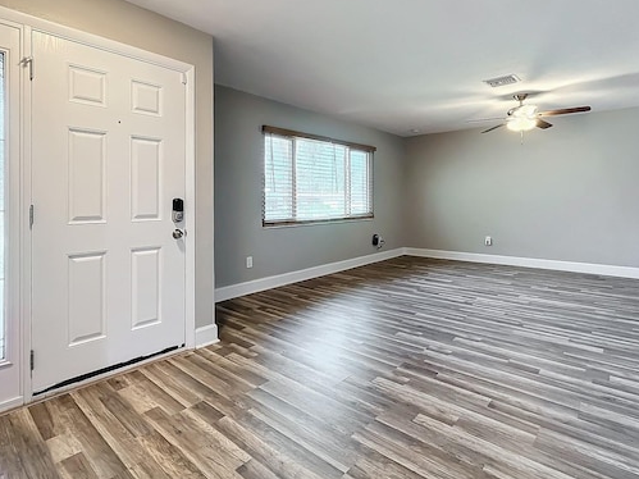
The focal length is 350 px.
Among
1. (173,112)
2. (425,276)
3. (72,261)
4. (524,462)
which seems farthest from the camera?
(425,276)

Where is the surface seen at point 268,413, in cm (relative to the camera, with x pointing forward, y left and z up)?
(196, 29, -95)

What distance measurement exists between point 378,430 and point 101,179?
7.24 feet

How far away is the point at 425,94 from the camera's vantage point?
4.37 meters

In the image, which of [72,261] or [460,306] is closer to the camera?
[72,261]

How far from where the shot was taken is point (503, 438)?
1838mm

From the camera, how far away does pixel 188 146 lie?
2.55m

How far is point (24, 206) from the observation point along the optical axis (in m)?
1.83

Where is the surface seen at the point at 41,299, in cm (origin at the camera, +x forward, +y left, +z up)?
(193, 164, -35)

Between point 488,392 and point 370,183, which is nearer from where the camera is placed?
point 488,392

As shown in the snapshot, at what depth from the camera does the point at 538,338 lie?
10.3ft

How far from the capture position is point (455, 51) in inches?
123

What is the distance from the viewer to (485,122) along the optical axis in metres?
6.03

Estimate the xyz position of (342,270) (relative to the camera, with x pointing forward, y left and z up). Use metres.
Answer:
(5.83, -0.35, -0.50)

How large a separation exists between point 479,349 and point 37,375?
3051 millimetres

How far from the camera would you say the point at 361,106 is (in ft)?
16.2

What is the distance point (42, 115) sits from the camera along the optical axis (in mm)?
1855

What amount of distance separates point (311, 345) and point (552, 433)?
1.58 meters

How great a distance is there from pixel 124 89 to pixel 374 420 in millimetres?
2563

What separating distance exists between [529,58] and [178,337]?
3.97 meters

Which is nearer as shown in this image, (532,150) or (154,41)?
(154,41)

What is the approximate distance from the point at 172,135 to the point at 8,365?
1723mm

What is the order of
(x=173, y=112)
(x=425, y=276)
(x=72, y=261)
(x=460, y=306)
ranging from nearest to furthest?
1. (x=72, y=261)
2. (x=173, y=112)
3. (x=460, y=306)
4. (x=425, y=276)
